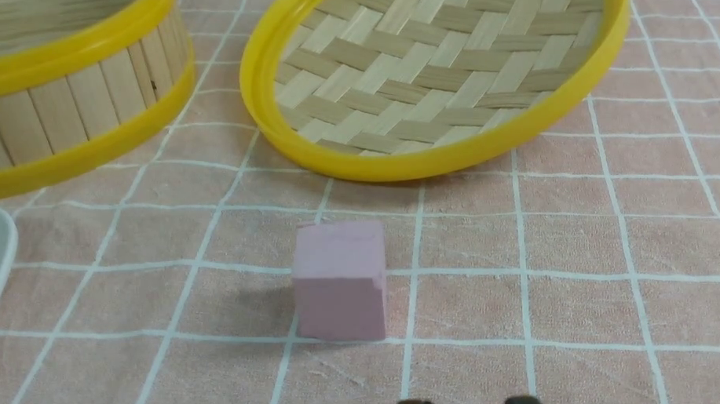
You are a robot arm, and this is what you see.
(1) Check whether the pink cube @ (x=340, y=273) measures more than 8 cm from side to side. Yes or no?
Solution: no
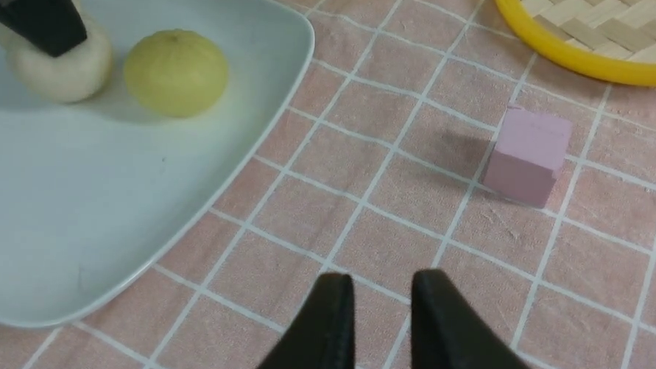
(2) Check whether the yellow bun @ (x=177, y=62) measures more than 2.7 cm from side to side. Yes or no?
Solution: yes
